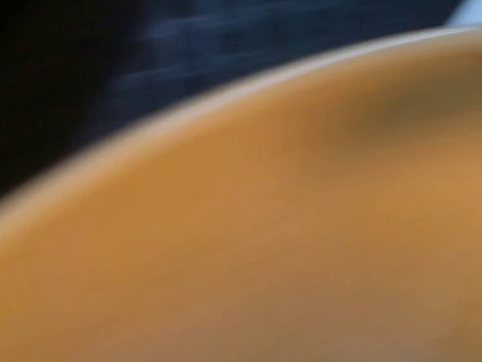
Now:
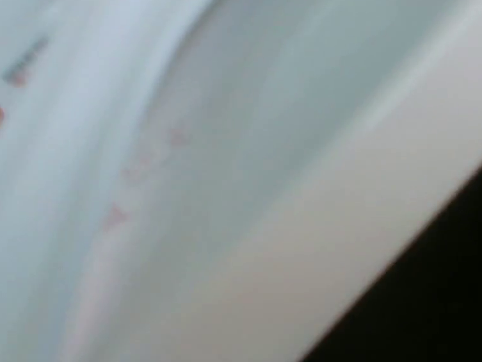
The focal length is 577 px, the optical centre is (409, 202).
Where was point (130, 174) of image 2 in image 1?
out of view
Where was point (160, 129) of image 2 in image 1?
out of view
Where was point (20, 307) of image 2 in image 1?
out of view
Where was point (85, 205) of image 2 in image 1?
out of view
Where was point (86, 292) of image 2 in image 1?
out of view
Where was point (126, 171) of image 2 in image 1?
out of view
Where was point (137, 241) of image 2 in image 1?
out of view
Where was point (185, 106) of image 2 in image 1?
out of view
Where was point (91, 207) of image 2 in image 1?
out of view
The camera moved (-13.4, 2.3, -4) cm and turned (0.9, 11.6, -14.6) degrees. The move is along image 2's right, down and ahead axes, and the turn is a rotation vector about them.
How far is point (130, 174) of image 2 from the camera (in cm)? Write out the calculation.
In image 1: out of view, so can't triangulate
Depth by eye: about 13.2 cm
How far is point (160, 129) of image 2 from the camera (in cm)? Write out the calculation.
In image 1: out of view, so can't triangulate
Depth by eye: about 13.3 cm
